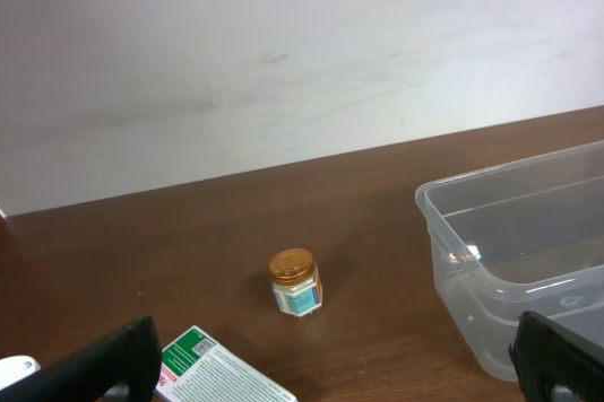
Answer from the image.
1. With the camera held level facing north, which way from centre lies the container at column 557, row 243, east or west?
East
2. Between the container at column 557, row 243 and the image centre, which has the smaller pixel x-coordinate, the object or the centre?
The centre
